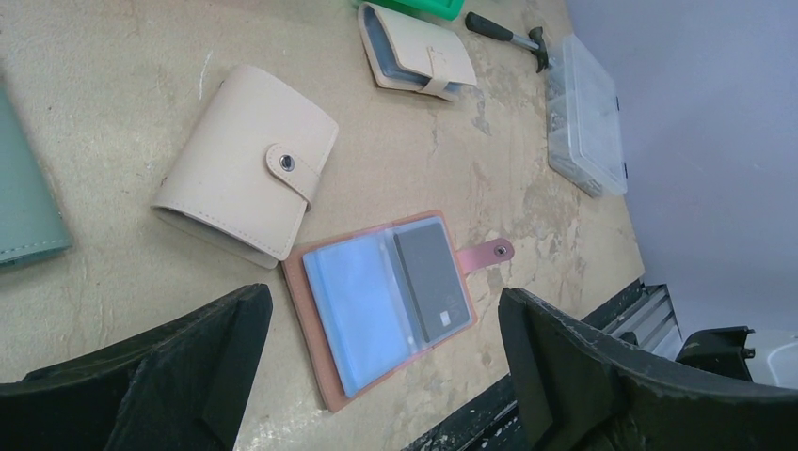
<question>If my eyes are on the beige snap wallet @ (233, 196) and I'm where the camera is, should I glance left or right to spot the grey credit card @ (422, 243)?</question>
<answer>Right</answer>
<question>A point further along the ray from the beige snap wallet past the grey credit card @ (422, 243) lies on which side of the grey credit card @ (422, 243), left or right?</question>
<answer>Right</answer>
<question>Moving straight at a fixed speed, which of the beige snap wallet or the grey credit card @ (422, 243) would take the camera fewer seconds to touch?</question>
<answer>The beige snap wallet</answer>
